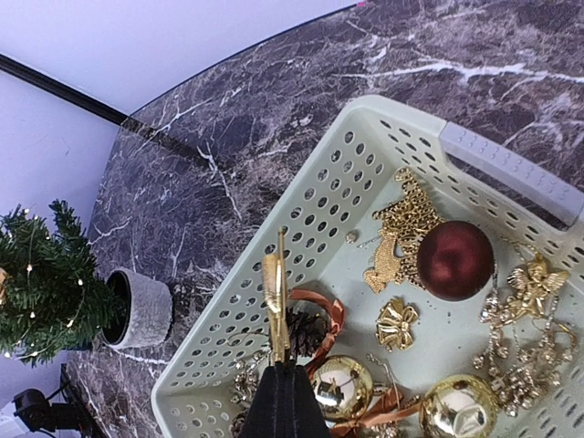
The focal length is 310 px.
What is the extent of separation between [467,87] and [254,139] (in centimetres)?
24.1

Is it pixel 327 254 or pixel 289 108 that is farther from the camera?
pixel 289 108

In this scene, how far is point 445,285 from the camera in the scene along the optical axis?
159 mm

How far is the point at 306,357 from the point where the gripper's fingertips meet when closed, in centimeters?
15.5

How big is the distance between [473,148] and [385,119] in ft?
0.193

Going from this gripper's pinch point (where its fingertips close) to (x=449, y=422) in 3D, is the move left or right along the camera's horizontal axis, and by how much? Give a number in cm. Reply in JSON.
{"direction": "right", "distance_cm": 9.1}

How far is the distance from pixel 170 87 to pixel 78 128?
1.065ft

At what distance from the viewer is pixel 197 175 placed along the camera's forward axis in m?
0.419

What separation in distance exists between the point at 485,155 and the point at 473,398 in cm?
12.9

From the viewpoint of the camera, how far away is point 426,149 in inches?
6.52

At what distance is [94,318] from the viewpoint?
268 millimetres

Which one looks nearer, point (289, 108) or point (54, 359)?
point (289, 108)

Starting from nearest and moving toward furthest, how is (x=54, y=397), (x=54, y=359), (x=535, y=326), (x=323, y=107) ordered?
(x=535, y=326) → (x=323, y=107) → (x=54, y=397) → (x=54, y=359)

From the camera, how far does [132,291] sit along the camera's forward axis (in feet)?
1.075

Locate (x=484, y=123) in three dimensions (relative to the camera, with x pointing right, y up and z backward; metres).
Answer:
(0.156, 0.075, -0.200)

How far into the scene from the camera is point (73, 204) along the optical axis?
711mm

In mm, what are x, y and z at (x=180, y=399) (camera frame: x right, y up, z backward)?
(-91, -158, -234)

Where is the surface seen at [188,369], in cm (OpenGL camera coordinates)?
(-7.8, -12.2, -22.8)

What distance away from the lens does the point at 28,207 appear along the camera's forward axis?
2.015 feet

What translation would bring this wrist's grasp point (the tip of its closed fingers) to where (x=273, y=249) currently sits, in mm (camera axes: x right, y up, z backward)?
(-7, 32, -116)

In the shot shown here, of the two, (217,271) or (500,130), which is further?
(217,271)

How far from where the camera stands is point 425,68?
0.802 ft

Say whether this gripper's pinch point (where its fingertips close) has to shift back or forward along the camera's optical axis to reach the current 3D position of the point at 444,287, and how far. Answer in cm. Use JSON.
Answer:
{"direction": "forward", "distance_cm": 6.6}

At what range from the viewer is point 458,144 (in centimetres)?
13.3

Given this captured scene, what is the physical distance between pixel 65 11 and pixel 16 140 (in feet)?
1.244

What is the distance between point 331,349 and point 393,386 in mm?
60

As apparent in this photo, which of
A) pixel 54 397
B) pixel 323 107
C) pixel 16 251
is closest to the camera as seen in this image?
pixel 16 251
